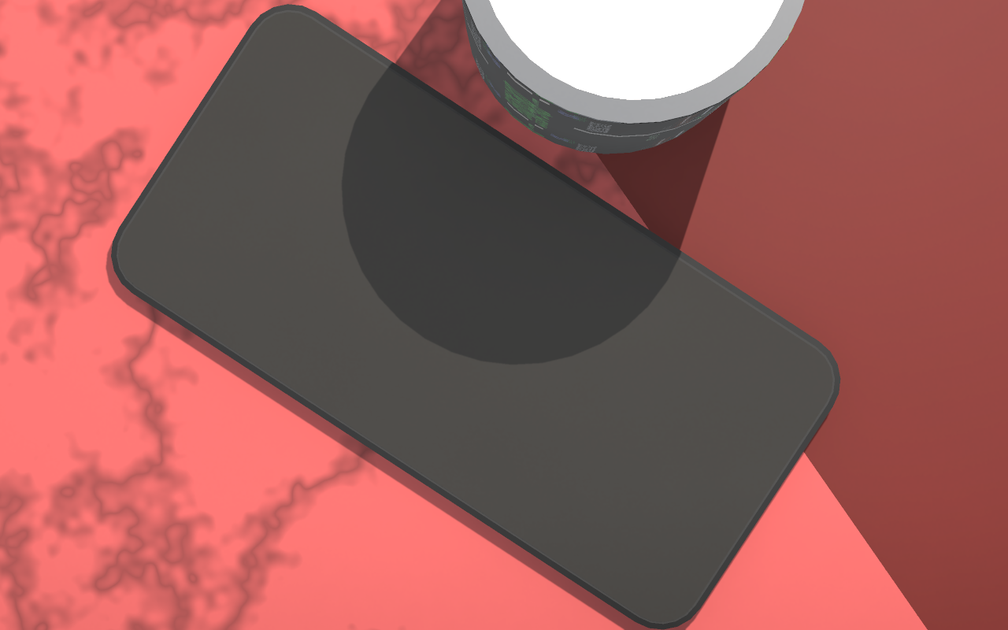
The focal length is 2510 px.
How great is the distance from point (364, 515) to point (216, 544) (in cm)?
3.5

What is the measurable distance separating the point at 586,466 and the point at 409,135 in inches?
3.38

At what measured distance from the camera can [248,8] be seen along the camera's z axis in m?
0.58

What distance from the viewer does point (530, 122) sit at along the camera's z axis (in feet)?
1.80

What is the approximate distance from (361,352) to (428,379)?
0.054 feet

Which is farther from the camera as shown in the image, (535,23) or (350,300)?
(350,300)

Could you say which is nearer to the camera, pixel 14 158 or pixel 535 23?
pixel 535 23

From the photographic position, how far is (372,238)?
1.879 feet

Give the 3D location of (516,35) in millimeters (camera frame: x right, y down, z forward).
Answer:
(2, -51, 458)

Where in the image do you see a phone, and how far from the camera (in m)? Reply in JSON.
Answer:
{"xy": [475, 316], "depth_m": 0.573}

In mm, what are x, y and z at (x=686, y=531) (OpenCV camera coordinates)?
(42, 49, 574)

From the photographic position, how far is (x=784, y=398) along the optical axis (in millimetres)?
573

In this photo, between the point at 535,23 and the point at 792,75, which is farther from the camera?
the point at 792,75

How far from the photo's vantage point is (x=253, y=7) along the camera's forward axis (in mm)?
580

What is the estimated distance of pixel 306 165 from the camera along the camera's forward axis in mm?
572

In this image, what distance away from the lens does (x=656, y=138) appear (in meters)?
0.53

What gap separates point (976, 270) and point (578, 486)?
105mm

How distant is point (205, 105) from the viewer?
22.54 inches
